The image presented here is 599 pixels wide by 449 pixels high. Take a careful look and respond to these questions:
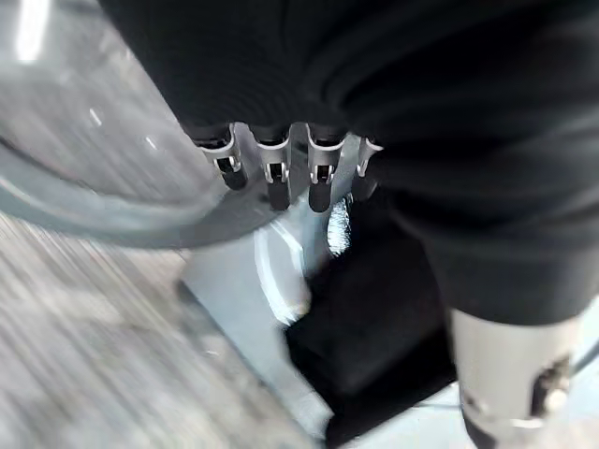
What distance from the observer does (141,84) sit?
9.78 inches

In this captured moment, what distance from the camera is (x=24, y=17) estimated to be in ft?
0.687

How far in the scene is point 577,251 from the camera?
62 millimetres

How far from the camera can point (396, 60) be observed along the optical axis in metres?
0.056

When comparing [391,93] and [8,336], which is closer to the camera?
[391,93]

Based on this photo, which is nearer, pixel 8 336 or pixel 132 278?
pixel 8 336

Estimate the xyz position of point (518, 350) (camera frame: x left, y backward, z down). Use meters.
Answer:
(-0.057, -0.079, 0.029)

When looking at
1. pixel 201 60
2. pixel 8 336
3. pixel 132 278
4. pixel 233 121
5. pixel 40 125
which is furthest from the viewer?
pixel 132 278

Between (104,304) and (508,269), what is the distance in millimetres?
598

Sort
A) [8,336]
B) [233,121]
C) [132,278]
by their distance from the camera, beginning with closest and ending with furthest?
1. [233,121]
2. [8,336]
3. [132,278]

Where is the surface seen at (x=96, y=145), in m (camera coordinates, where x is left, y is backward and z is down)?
(0.180, -0.253, -0.083)

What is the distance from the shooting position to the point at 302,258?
1.577ft

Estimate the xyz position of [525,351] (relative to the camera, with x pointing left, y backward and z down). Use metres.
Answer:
(-0.059, -0.079, 0.029)

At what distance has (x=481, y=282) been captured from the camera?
0.071 m

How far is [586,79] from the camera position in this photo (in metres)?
0.047

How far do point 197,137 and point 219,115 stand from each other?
0.111 ft

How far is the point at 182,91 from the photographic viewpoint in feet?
0.285

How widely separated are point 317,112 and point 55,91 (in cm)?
26.7

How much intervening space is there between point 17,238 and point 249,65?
24.53 inches

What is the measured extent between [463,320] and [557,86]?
0.185ft

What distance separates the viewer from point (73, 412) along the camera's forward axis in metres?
0.408

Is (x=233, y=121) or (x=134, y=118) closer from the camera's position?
(x=233, y=121)
